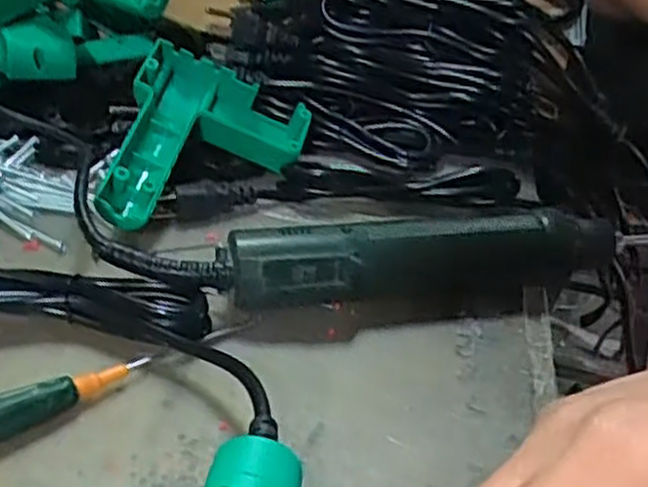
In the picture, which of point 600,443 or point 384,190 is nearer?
point 600,443

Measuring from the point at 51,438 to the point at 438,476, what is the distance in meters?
0.162

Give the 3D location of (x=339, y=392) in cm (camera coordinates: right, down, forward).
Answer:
(0.7, 6.8, 34.9)

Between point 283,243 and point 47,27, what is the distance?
12.84 inches

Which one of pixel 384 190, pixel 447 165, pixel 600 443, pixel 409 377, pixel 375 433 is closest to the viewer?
pixel 600 443

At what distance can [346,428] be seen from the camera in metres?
0.330

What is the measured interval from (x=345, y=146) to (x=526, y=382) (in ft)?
0.862

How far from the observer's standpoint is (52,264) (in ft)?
1.408

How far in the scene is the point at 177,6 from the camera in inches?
26.97

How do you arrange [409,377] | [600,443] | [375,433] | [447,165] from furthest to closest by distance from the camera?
[447,165] > [409,377] > [375,433] > [600,443]

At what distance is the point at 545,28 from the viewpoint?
0.586 m

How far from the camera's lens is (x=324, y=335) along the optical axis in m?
0.389

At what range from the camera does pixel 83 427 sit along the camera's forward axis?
32.4cm

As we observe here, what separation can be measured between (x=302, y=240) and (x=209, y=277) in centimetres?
5.1

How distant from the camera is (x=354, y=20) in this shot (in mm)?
581

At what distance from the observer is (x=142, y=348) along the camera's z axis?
1.206 ft

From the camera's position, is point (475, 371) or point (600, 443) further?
point (475, 371)

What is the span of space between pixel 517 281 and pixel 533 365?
0.206 feet

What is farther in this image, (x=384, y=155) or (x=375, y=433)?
(x=384, y=155)

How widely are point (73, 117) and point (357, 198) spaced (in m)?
0.227

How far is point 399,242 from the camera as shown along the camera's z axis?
0.393 m

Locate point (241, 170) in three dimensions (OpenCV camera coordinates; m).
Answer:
(-0.058, -0.052, 0.536)

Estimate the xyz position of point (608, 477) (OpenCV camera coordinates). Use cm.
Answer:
(5.6, 4.7, 15.4)
